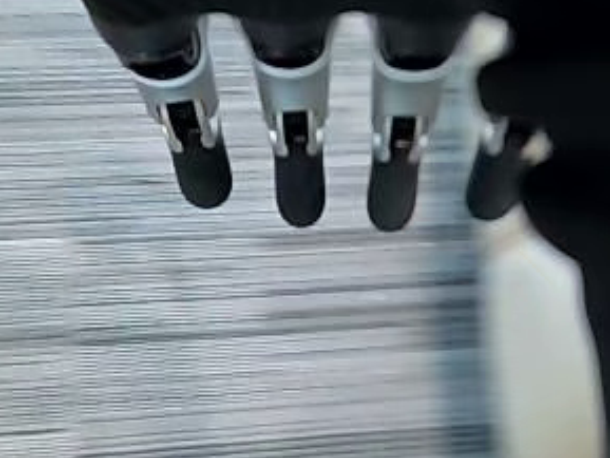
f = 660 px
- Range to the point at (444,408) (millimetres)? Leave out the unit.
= 570
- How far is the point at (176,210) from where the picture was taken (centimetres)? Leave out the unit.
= 63.4
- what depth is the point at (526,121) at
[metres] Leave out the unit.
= 0.072
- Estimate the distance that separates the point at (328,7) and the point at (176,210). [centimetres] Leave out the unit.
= 55.6
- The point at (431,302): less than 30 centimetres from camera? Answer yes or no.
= No.
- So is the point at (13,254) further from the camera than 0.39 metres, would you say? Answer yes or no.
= Yes.
